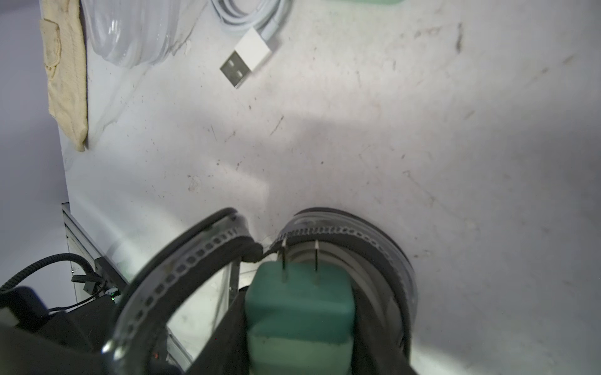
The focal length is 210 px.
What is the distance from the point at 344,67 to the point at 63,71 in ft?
1.316

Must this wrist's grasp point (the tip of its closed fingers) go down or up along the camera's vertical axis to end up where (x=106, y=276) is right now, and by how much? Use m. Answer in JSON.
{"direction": "down", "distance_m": 0.081}

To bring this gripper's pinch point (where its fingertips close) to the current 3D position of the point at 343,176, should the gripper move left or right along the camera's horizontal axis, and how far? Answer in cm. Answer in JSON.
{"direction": "right", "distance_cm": 2.2}

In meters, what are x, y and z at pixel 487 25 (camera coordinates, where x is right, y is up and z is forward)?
(0.062, 0.047, 0.068)

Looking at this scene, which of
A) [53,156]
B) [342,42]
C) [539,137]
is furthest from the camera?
[53,156]

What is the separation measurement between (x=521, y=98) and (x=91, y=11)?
0.260m

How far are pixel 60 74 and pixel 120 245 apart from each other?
0.774 feet

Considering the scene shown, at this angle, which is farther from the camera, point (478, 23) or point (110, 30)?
point (110, 30)

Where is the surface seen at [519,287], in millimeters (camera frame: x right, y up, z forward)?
(78, -34, 74)

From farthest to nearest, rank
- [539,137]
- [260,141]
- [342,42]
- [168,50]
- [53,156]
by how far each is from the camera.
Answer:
[53,156] > [168,50] > [260,141] > [342,42] > [539,137]

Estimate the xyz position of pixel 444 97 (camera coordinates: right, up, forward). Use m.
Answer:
(0.054, 0.029, 0.077)

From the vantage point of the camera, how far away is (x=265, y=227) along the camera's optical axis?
135mm

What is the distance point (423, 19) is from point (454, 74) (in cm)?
2.2

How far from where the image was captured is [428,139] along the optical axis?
81 millimetres

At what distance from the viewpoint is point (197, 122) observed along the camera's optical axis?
155 millimetres

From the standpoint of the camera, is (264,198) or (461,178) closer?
(461,178)

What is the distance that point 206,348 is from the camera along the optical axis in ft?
0.213

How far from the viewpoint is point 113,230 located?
11.55 inches

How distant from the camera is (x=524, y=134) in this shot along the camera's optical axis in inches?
2.66

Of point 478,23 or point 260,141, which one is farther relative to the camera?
point 260,141

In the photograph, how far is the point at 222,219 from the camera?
7.3 centimetres

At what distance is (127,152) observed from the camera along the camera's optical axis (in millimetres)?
230

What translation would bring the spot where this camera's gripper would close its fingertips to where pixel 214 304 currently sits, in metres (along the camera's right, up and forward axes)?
(-0.071, -0.047, 0.086)

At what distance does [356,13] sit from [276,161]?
0.074 meters

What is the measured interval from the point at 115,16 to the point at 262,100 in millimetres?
114

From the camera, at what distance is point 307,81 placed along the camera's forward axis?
0.340ft

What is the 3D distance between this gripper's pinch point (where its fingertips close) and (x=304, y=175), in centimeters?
5.8
